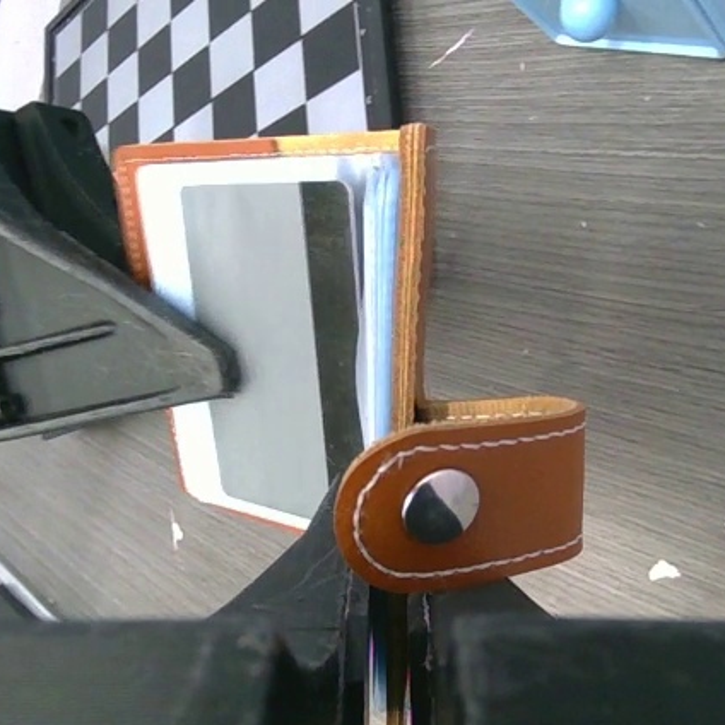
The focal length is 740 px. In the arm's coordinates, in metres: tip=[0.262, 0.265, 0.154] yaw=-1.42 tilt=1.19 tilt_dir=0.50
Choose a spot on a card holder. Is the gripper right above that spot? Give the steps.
Card holder: at (508, 443)
Going straight down, the gripper lands at: (658, 518)
Error right in the image ≈ 0.053 m (measured parallel to the ground, though from here the point appears left of the landing spot)
Error up in the image ≈ 0.002 m
Image right, in the arm's axes = (cos(yaw), sin(yaw)) = (cos(-1.42), sin(-1.42)) = (0.150, -0.989)
Image up, in the arm's axes = (-sin(yaw), cos(yaw)) = (0.989, 0.150)
Move = error right · image right + error up · image up = 0.053 · (0.150, -0.989) + 0.002 · (0.989, 0.150) = (0.010, -0.052) m
Goal = tip + move = (0.262, 0.265) + (0.010, -0.052) = (0.272, 0.213) m
Length of the move = √(0.010² + (-0.052)²) = 0.053 m
Lined up (within 0.02 m)? 0.053 ≥ 0.02, so no
